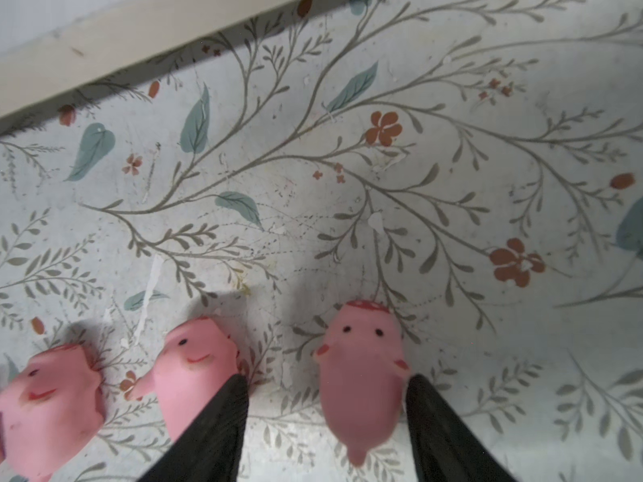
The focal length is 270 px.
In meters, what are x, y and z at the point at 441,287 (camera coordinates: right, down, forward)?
(0.050, 0.018, 0.112)

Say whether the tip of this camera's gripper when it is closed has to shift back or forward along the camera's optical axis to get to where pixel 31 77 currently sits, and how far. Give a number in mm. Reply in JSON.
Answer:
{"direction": "back", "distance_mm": 17}

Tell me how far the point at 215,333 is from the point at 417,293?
0.086 m

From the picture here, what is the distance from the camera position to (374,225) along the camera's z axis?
4.62 inches

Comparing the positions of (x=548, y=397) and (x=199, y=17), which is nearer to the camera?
(x=199, y=17)

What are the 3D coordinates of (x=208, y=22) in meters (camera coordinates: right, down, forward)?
(-0.031, -0.057, 0.075)

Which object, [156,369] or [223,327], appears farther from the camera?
[223,327]

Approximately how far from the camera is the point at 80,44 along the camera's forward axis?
0.073 metres

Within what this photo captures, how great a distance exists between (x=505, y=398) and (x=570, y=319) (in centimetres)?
3.8

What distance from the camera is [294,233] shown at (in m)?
0.123

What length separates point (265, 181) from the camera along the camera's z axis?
0.416ft

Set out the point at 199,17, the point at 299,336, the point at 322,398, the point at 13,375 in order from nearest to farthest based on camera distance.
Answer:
the point at 199,17, the point at 322,398, the point at 299,336, the point at 13,375

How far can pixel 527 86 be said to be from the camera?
109mm

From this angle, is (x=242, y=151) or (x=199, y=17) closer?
(x=199, y=17)

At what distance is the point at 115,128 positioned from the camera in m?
0.142

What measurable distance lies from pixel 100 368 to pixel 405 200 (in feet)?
0.541

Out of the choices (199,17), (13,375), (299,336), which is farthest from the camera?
(13,375)

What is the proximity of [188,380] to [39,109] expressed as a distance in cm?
16.4

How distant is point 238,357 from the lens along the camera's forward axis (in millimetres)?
126

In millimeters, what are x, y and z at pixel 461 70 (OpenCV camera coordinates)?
(60, -69, 114)

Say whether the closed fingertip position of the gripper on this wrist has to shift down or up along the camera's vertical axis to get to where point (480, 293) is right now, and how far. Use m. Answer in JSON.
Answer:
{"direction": "up", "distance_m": 0.028}

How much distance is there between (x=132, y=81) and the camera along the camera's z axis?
0.463 feet

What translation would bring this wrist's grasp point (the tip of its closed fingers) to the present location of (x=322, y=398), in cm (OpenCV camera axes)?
(-0.1, 0.4, 0.3)

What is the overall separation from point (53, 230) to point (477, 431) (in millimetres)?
220

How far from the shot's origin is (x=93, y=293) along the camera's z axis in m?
0.140

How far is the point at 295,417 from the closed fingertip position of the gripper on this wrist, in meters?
0.036

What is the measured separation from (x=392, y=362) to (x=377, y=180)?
69mm
